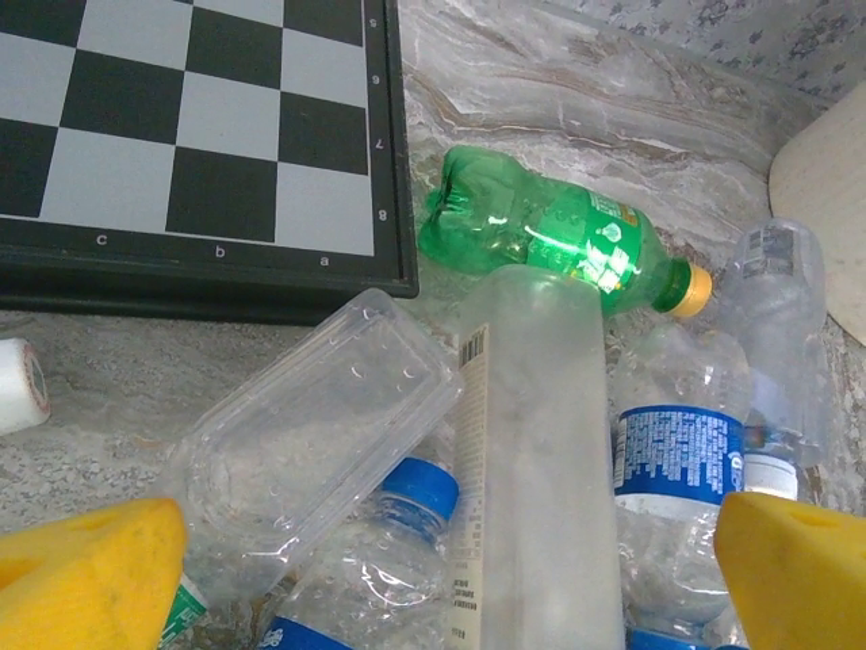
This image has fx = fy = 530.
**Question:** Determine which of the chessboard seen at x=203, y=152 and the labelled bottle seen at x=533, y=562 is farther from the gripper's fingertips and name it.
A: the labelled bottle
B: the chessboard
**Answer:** B

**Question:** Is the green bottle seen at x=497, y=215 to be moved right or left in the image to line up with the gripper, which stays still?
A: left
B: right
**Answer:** A

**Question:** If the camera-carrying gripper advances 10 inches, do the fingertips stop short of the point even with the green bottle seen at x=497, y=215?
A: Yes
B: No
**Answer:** B

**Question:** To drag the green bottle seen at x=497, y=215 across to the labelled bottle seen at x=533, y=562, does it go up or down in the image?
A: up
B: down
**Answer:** B

